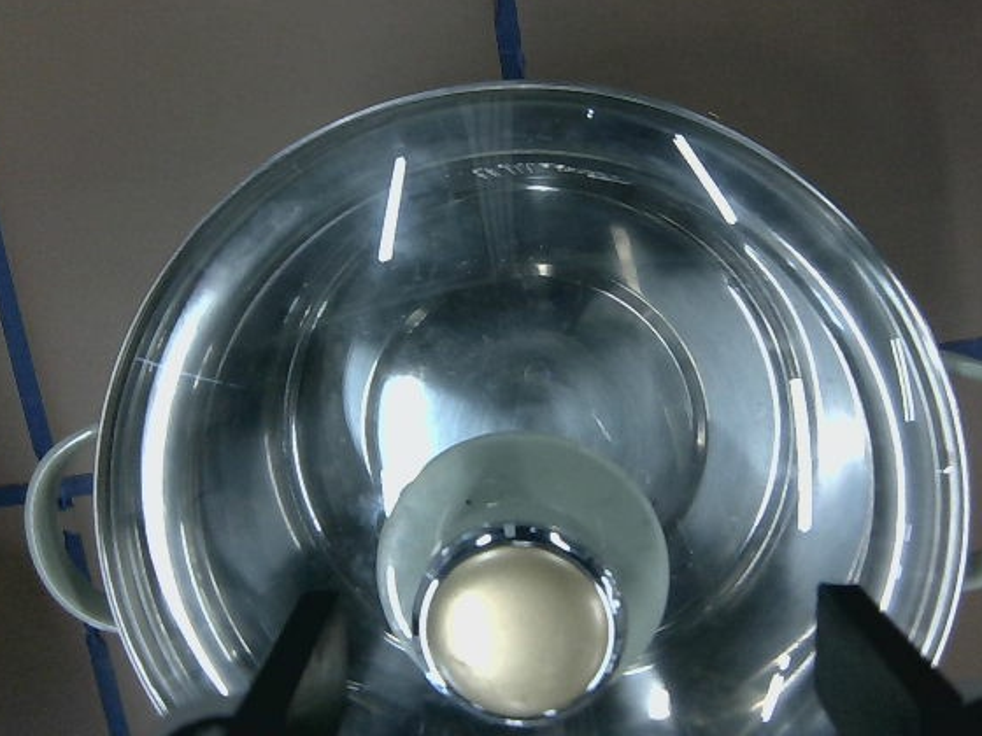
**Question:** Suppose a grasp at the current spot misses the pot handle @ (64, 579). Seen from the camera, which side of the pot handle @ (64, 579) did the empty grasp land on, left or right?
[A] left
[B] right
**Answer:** B

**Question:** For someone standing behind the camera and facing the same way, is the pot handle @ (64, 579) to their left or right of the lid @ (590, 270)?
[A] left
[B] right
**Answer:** A

